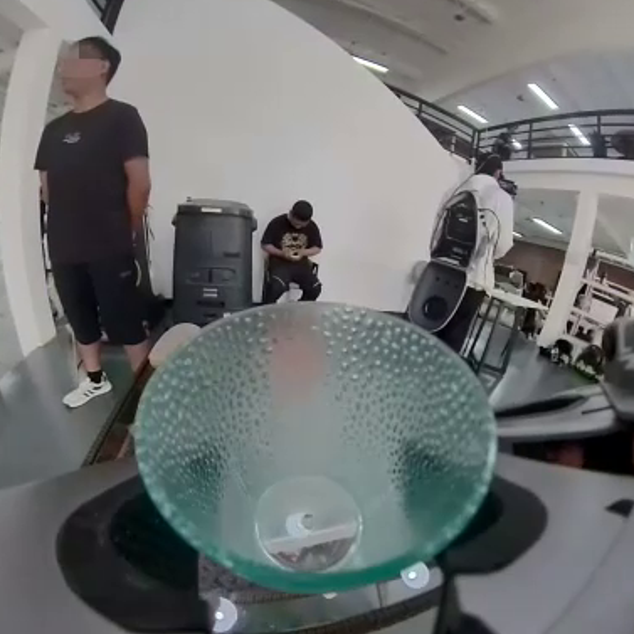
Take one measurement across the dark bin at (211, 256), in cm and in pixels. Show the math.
Physical span: about 54.4 cm
Edge pixels: (174, 261), (252, 263)
Span in the image = sqrt((252 - 174)^2 + (263 - 261)^2) = 78 px
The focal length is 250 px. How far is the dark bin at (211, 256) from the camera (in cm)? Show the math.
Depth = focal length * physical span / span in the image = 250 * 54.4 / 78 = 174.4 cm
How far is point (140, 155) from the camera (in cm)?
78.1
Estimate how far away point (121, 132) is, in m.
0.69
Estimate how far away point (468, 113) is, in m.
3.85
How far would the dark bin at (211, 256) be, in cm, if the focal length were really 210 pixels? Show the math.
Depth = focal length * physical span / span in the image = 210 * 54.4 / 78 = 146.5 cm
